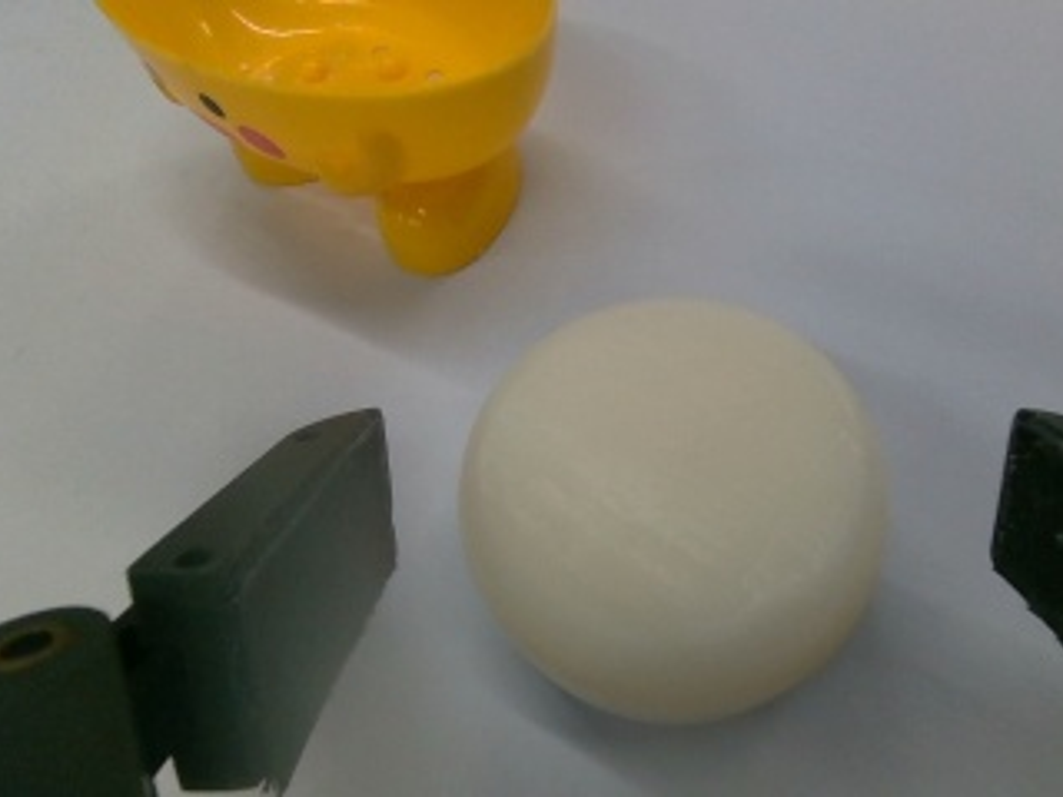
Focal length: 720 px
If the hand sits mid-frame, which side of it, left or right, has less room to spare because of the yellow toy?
left
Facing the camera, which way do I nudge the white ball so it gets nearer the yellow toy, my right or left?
right
